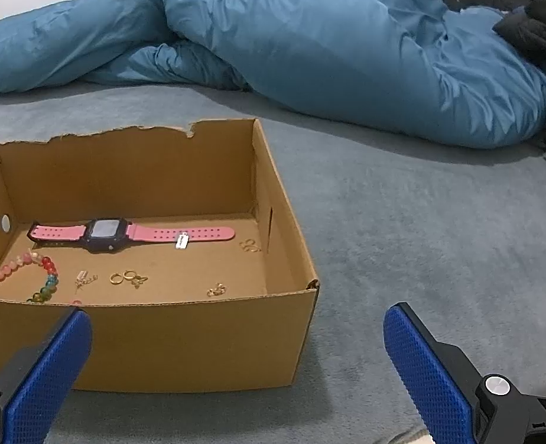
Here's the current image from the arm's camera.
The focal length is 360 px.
Of the spot at 471,54 and the spot at 150,152, the one nearer the lens is the spot at 150,152.
The direct distance between the spot at 452,283 and the spot at 279,149 works out to thirty centimetres.
The depth at the spot at 81,391 is twenty-two centimetres.
Along the camera's viewing axis, the spot at 306,412 is twenty-three centimetres out.
